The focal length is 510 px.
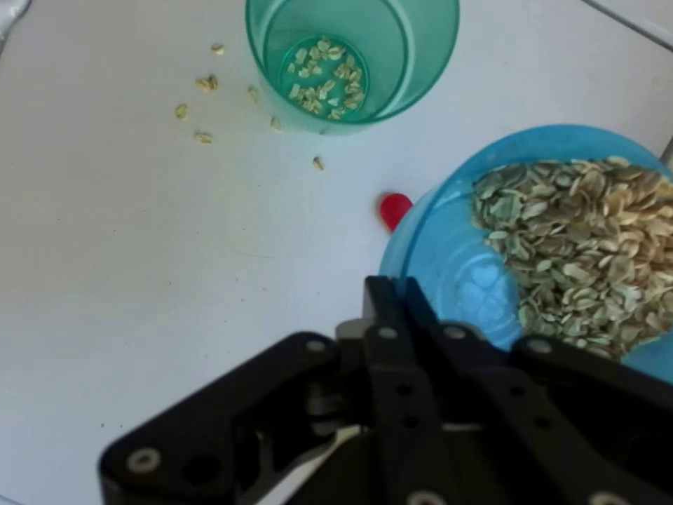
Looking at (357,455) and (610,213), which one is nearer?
(357,455)

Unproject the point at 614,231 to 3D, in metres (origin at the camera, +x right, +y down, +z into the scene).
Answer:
(0.094, -0.007, 0.184)

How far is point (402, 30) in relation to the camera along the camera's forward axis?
0.985ft

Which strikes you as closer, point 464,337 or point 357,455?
point 357,455

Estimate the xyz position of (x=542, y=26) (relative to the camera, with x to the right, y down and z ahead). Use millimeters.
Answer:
(138, -153, 361)

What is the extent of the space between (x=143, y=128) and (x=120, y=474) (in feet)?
0.988

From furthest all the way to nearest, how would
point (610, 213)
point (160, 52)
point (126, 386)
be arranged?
point (126, 386)
point (160, 52)
point (610, 213)

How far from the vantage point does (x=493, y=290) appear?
0.645 feet

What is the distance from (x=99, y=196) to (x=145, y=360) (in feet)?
0.392

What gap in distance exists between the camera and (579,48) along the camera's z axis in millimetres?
365

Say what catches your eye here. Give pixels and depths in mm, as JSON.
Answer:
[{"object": "blue bowl", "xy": [467, 264], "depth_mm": 196}]

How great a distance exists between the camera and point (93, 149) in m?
0.337

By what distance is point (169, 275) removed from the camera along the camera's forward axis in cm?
35.1

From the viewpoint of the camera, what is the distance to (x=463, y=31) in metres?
0.355

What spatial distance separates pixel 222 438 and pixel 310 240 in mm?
271

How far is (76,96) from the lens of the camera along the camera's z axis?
0.332 m

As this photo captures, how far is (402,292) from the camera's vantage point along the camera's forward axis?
15.5 centimetres

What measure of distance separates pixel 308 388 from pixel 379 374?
1.9cm
